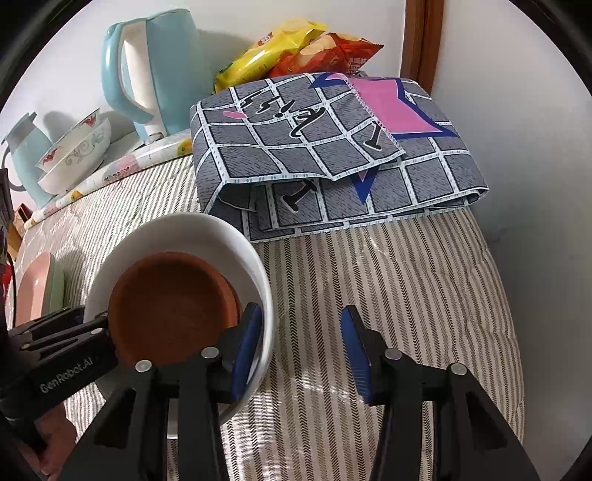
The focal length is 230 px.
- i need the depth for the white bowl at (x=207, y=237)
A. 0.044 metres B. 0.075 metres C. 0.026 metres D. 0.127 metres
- D.
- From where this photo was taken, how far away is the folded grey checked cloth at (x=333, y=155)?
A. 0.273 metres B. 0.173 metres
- B.
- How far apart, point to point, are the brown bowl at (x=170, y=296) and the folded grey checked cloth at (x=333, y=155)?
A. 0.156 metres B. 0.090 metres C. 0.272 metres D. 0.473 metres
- A.
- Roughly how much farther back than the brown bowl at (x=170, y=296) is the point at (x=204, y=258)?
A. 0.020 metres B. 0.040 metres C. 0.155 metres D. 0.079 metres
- A.
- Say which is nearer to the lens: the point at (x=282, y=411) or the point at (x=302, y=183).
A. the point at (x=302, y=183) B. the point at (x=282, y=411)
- B.
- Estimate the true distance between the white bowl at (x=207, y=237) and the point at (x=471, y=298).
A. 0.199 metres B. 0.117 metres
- A.
